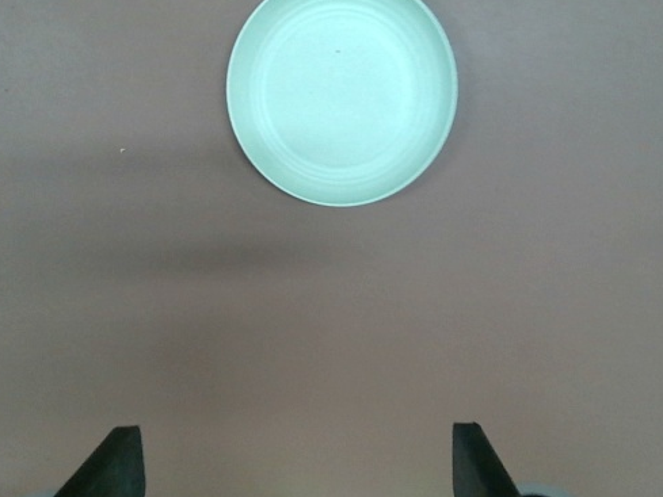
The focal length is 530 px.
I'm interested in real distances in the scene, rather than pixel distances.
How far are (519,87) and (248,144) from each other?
0.28 m

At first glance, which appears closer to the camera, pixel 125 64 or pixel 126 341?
pixel 125 64

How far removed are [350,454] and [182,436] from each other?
0.21 meters

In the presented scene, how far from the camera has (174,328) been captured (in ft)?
2.03

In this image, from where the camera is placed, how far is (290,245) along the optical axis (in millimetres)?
584

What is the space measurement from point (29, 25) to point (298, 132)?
0.956ft

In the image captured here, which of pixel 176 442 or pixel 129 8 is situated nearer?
pixel 129 8

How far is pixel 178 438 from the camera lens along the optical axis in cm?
66.2

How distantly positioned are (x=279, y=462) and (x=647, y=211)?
0.52 metres

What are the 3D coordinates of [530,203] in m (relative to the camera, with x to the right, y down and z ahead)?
(0.214, -0.048, 0.562)

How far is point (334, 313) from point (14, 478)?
1.596ft

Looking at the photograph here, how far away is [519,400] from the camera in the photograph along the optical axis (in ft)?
2.08

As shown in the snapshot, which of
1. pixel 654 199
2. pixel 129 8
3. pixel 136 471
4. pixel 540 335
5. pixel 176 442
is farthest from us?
pixel 176 442

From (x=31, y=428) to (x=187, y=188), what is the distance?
0.38 metres

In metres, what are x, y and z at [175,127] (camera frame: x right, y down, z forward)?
(-0.164, -0.127, 0.549)

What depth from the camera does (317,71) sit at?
526mm

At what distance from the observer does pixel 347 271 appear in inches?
23.26

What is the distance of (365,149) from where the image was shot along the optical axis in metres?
0.55

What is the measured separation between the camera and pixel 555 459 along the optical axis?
2.157 ft

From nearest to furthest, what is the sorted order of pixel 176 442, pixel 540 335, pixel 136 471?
pixel 136 471 → pixel 540 335 → pixel 176 442

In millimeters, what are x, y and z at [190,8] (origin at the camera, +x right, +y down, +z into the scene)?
(-140, -238, 514)

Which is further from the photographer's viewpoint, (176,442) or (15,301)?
(176,442)

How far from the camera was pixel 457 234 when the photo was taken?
575 mm
